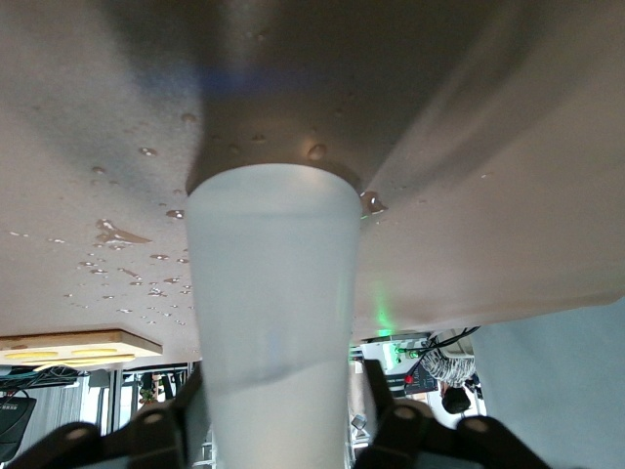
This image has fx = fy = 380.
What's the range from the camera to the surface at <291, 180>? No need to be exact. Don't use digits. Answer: twelve centimetres
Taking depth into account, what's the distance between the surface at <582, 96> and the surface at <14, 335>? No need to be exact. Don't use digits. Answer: fifty-eight centimetres
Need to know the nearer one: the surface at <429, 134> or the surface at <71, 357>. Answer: the surface at <429, 134>
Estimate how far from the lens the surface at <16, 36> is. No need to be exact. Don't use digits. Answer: seven centimetres
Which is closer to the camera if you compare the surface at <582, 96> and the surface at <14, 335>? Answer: the surface at <582, 96>
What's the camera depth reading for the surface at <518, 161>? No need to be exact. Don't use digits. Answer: fourteen centimetres
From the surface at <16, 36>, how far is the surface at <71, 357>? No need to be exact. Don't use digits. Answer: sixty-six centimetres
